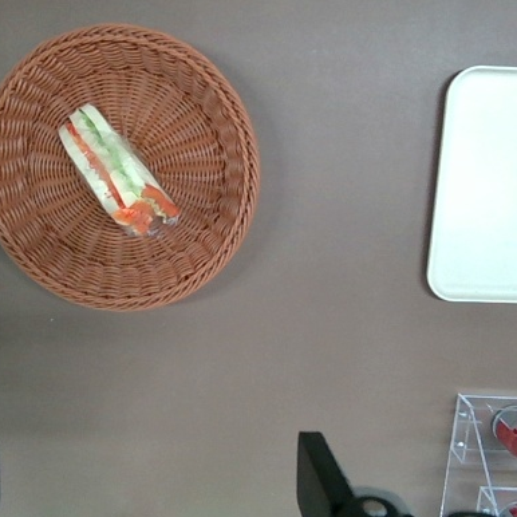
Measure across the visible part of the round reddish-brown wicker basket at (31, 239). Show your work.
Real size: about 29.7 cm
Opposite edges: (117, 24), (117, 310)
Size in the image = 310 - 24 = 286 px
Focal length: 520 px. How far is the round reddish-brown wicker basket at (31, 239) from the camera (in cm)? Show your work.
Distance = focal length * real size / size in the image = 520 * 29.7 / 286 = 54.0 cm
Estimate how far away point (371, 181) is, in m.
0.591
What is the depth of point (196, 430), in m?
0.648
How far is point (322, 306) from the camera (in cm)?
61.8
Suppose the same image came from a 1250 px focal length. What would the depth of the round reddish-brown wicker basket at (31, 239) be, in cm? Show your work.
Distance = focal length * real size / size in the image = 1250 * 29.7 / 286 = 129.8 cm
